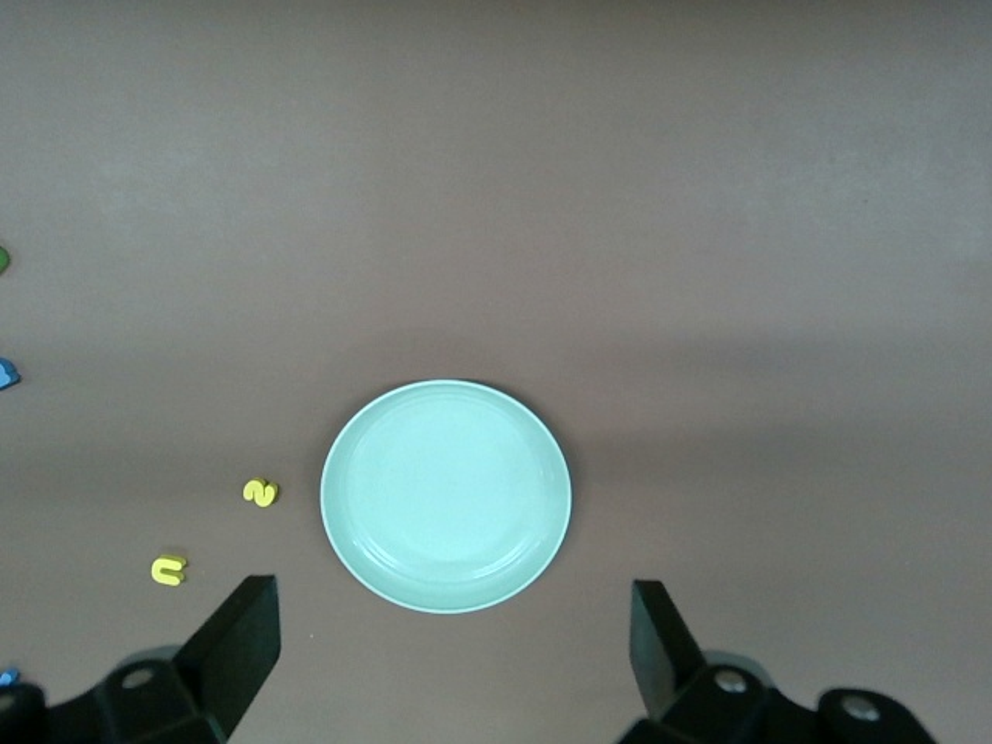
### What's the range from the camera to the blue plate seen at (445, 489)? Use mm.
Depth: 495 mm.

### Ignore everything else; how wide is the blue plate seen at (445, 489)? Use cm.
Somewhere near 19.7 cm.

